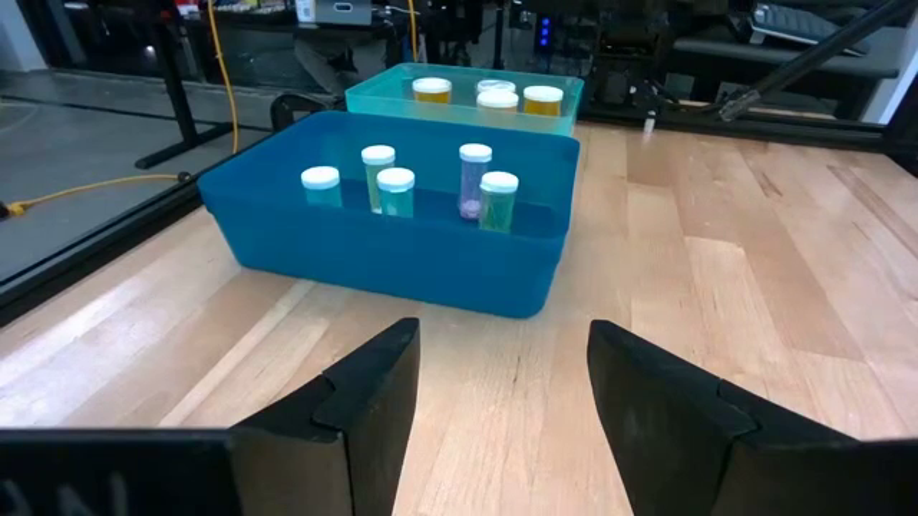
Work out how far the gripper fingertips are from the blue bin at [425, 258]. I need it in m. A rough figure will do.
0.19 m
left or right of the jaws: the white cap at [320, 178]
left
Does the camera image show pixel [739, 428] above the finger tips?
no
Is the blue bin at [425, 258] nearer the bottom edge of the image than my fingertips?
no
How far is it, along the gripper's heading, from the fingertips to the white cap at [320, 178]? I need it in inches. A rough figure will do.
10 in
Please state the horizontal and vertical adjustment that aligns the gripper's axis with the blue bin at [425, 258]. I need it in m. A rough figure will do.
left: 0.04 m, down: 0.04 m
